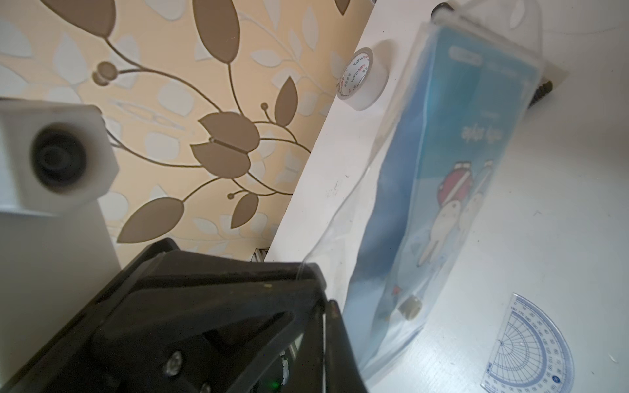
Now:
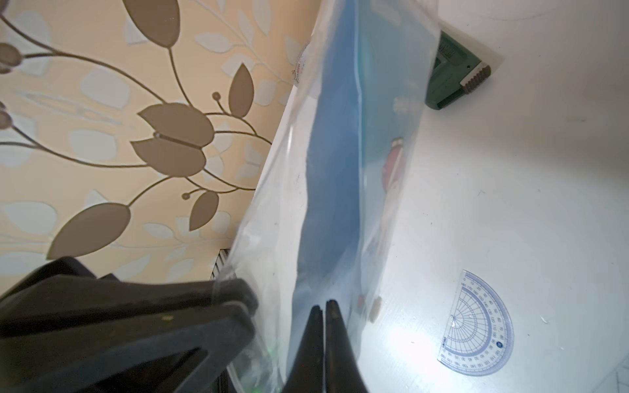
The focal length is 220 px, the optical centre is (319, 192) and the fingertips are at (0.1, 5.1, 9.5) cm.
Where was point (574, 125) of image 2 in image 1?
out of view
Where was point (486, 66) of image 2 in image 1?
[547, 82]
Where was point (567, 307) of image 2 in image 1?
out of view
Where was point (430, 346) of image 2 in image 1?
[473, 370]
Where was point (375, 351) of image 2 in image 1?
[410, 367]
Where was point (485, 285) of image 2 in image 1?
[539, 312]
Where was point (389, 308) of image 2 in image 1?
[427, 324]
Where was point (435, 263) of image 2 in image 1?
[482, 283]
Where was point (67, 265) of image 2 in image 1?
[170, 245]
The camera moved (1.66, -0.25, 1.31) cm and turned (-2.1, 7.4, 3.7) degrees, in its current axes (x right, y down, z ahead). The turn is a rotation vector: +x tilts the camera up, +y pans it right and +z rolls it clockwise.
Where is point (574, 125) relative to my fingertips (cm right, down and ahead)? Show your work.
Same point in image 1: out of view, so can't triangulate
Depth by eye ≈ 18.1 cm
Right of the camera ≈ 21.0 cm
Down from the camera ≈ -5.2 cm
Offset = (right, down, depth) - fingertips = (21.0, -5.2, 18.1) - (0.1, 5.1, 9.5) = (20.9, -10.3, 8.6) cm
If I closed now, would that point be between the fingertips? no
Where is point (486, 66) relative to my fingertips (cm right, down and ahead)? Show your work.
Same point in image 1: (547, 82)
Lens distortion: small
With the camera's turn undone = (547, 82) rotated by (2.1, -7.4, -3.7) degrees = (492, 72)
Shift in x = 492 - 486 = 6 px, too small to triangulate
Depth by eye ≈ 21.9 cm
Right of the camera ≈ 16.6 cm
Down from the camera ≈ -11.7 cm
Offset = (right, down, depth) - fingertips = (16.6, -11.7, 21.9) - (0.1, 5.1, 9.5) = (16.5, -16.8, 12.4) cm
If I closed now, would that point be between the fingertips? no
